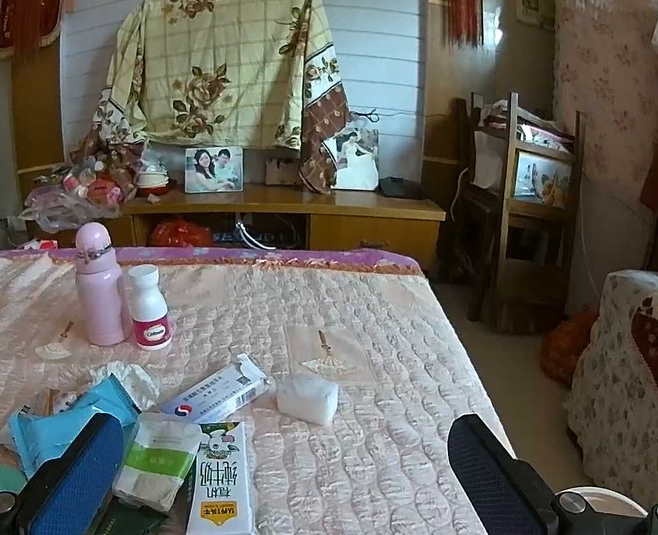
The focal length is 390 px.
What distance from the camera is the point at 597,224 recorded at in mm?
1367

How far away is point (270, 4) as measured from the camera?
1409 millimetres

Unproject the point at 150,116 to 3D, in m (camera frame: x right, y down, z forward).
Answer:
(-0.754, -0.683, 1.507)

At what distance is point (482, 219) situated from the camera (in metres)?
1.558

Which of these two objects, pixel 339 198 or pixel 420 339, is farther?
pixel 339 198

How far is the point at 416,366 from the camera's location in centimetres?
54.9

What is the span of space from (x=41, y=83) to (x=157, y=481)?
2142 mm

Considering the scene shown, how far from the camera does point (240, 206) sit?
1.431 m

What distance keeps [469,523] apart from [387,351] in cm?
32.6

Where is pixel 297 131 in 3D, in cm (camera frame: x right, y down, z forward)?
(-11.6, -54.7, 150.5)

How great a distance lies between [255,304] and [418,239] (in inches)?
39.72

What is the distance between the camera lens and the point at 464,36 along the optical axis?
1586 millimetres

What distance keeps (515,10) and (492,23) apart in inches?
7.45

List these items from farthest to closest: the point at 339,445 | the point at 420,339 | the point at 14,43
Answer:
the point at 14,43 → the point at 420,339 → the point at 339,445

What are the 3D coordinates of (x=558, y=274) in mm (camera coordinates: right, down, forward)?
(954, 7, 1434)

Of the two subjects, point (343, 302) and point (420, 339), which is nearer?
point (420, 339)

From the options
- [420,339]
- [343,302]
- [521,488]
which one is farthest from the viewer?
[343,302]

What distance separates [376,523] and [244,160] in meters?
1.576

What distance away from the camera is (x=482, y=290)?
1460 mm

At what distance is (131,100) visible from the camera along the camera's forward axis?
1.422m

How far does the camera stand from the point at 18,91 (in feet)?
4.785

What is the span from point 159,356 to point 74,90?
1762mm
